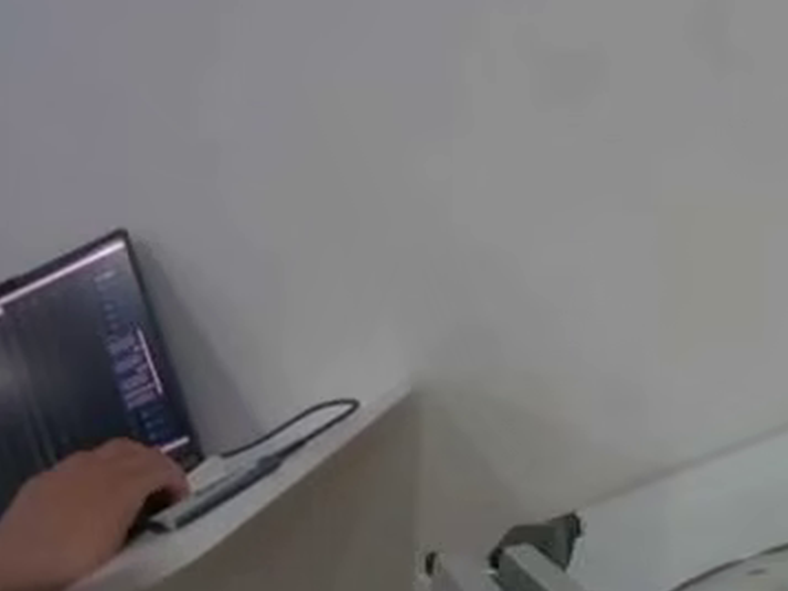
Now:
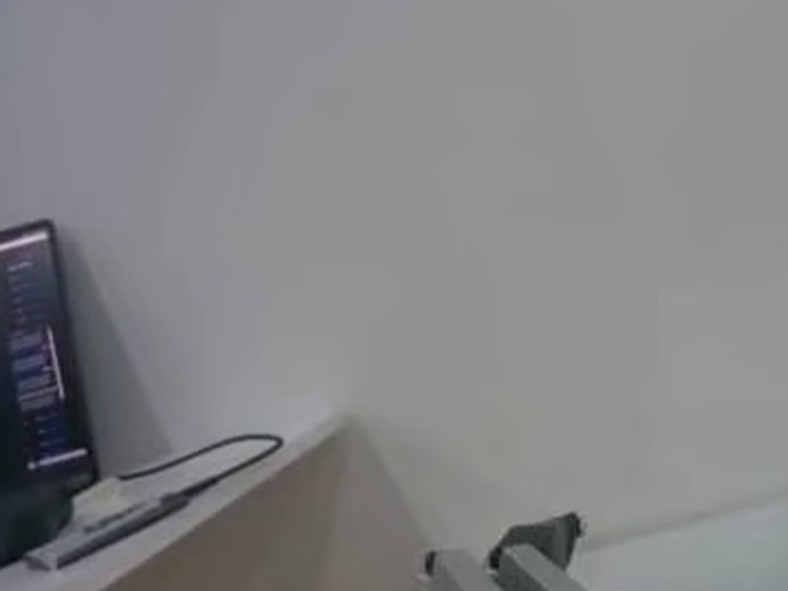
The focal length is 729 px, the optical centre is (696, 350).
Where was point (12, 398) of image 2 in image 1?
[118, 398]
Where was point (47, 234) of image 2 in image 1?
[123, 243]
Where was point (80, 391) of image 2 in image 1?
[175, 383]
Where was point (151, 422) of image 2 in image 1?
[241, 406]
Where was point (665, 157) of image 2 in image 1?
[686, 75]
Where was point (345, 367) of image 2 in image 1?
[408, 330]
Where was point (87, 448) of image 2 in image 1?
[189, 435]
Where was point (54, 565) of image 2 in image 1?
[173, 526]
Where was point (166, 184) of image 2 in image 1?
[218, 177]
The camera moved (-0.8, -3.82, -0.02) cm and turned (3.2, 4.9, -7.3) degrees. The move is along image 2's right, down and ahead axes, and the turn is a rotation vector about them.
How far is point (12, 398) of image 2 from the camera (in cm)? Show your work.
In image 1: (118, 398)
Lens distortion: too large to triangulate
Depth by eye ≈ 68.5 cm
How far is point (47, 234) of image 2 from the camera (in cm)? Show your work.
In image 1: (123, 243)
Lens distortion: too large to triangulate
Depth by eye ≈ 69.3 cm
